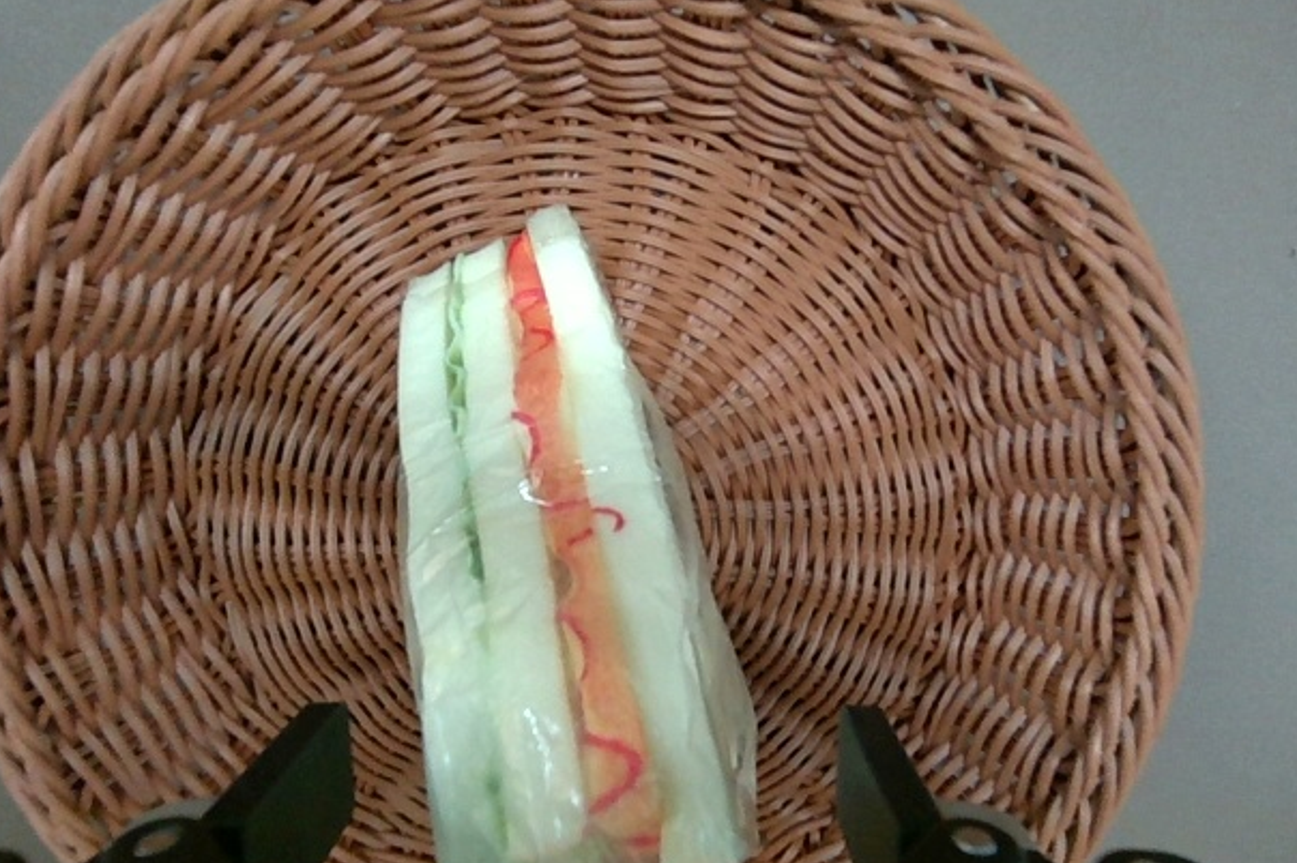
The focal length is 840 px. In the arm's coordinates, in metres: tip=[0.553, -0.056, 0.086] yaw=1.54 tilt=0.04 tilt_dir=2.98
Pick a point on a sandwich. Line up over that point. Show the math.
Sandwich: pixel (561, 612)
Going straight down, the gripper lands at: (601, 720)
Offset right in the picture ≈ -0.004 m
Offset up in the picture ≈ 0.029 m
Picture right, in the arm's axes = (cos(yaw), sin(yaw)) = (cos(1.54), sin(1.54)) = (0.031, 1.000)
Picture up, in the arm's axes = (-sin(yaw), cos(yaw)) = (-1.000, 0.031)
Move = offset right · picture right + offset up · picture up = -0.004 · (0.031, 1.000) + 0.029 · (-1.000, 0.031) = (-0.029, -0.003) m
New position = tip + move = (0.553, -0.056) + (-0.029, -0.003) = (0.524, -0.059) m
Length of the move = √((-0.029)² + (-0.003)²) = 0.029 m
Lined up to begin with (within 0.02 m)? 0.029 ≥ 0.02, so no
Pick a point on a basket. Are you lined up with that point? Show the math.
Basket: pixel (982, 357)
Going straight down, the gripper lands at: (601, 720)
Offset right in the picture ≈ 0.097 m
Offset up in the picture ≈ 0.068 m
Picture right, in the arm's axes = (cos(yaw), sin(yaw)) = (cos(1.54), sin(1.54)) = (0.031, 1.000)
Picture up, in the arm's axes = (-sin(yaw), cos(yaw)) = (-1.000, 0.031)
Move = offset right · picture right + offset up · picture up = 0.097 · (0.031, 1.000) + 0.068 · (-1.000, 0.031) = (-0.065, 0.099) m
New position = tip + move = (0.553, -0.056) + (-0.065, 0.099) = (0.488, 0.043) m
Length of the move = √((-0.065)² + 0.099²) = 0.118 m
Lined up (within 0.02 m)? 0.118 ≥ 0.02, so no
